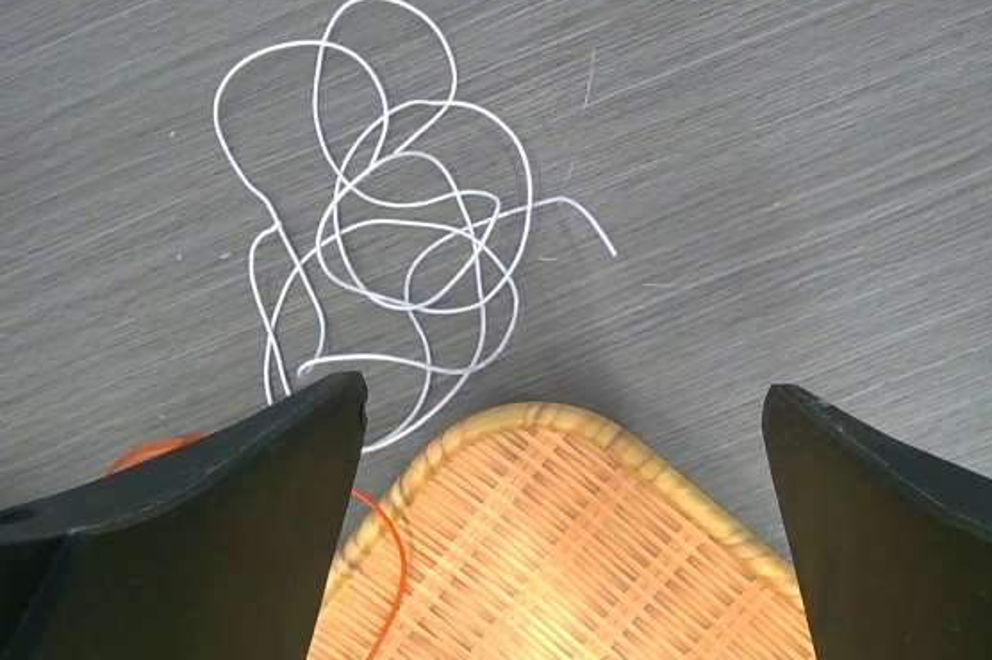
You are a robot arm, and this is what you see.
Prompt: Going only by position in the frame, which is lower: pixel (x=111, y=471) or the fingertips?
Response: pixel (x=111, y=471)

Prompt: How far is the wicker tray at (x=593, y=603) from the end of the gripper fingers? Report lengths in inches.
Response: 5.9 inches

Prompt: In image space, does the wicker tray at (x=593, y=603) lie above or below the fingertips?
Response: below

